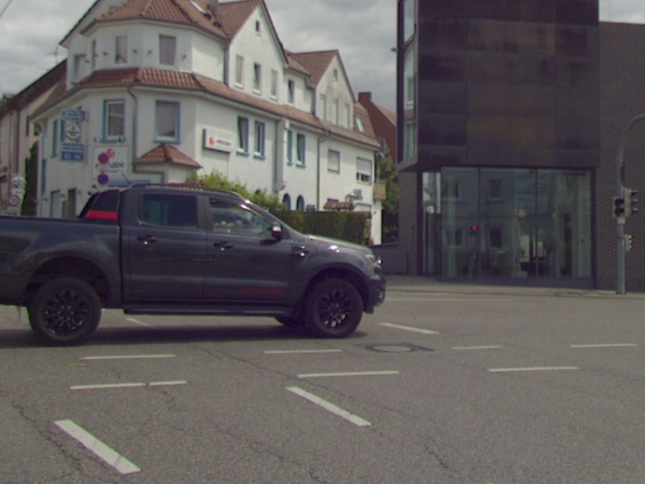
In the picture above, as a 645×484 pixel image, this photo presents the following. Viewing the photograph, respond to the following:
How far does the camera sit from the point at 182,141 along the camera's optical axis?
37167 mm

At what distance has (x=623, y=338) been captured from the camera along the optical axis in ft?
39.1

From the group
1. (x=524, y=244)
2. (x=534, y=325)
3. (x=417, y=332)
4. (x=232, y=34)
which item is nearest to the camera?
(x=417, y=332)

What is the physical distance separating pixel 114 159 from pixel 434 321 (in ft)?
83.5

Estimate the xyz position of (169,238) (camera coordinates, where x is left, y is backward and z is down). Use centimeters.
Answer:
(178, -1023, -4)

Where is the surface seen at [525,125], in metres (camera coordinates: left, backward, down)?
(-6.46, -26.76, -3.60)

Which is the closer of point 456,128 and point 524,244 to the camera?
point 456,128

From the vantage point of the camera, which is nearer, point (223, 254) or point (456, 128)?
point (223, 254)

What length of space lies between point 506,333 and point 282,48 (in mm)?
35266

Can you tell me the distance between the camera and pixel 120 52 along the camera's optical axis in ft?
123

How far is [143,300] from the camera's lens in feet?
33.2

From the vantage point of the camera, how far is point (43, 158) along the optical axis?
150ft

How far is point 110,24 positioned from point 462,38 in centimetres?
1724

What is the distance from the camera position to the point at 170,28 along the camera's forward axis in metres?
37.1

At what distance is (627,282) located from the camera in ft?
90.8

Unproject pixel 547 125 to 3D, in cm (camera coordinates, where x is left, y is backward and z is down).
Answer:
(-723, -2699, -365)

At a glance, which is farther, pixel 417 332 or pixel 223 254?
pixel 417 332

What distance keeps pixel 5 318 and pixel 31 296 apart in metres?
0.56

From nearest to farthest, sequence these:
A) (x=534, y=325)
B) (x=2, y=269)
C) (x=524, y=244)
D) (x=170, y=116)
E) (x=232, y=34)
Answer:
(x=2, y=269) < (x=534, y=325) < (x=170, y=116) < (x=232, y=34) < (x=524, y=244)

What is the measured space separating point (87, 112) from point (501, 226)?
102ft

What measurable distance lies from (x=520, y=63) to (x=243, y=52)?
18106mm

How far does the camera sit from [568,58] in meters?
26.9

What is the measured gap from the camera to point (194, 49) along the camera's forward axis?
37.9 m
